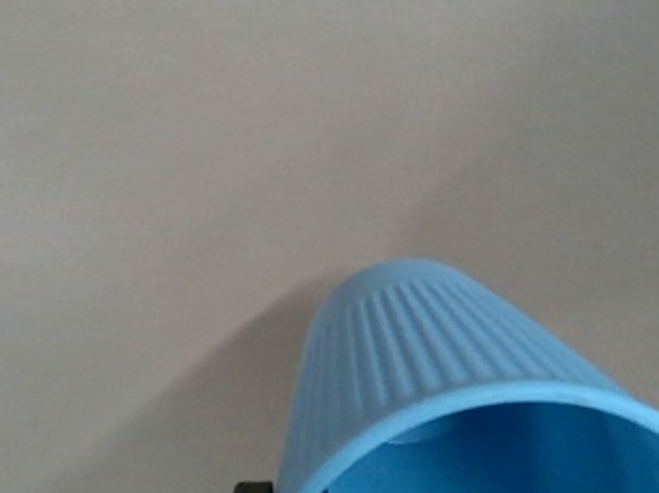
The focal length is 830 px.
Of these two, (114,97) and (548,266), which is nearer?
(114,97)

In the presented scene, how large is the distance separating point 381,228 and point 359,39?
0.200 ft

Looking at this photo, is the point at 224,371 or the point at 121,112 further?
the point at 224,371

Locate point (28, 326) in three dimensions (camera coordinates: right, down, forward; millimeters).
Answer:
(-97, 26, 269)

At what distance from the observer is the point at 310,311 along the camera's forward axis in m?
0.278

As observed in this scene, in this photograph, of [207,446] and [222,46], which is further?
[207,446]

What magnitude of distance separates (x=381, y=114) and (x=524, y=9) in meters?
0.056

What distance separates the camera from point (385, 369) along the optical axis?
15.1 centimetres

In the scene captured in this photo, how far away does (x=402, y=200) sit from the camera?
274 millimetres

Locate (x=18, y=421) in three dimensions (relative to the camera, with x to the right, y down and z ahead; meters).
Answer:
(-0.103, 0.058, 0.275)

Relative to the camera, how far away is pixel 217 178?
0.872 ft

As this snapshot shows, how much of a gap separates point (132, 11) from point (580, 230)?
16.2 cm

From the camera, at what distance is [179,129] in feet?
0.858

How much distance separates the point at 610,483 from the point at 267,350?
0.128 metres

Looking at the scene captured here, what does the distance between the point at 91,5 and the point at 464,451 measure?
0.173 metres

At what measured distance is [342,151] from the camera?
0.268 meters

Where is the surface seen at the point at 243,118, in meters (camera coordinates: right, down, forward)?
(-0.027, -0.040, 0.263)

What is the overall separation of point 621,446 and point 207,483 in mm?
154

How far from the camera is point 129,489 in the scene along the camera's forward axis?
284 mm

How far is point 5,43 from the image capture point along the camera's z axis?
0.821 feet

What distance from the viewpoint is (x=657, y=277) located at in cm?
28.8
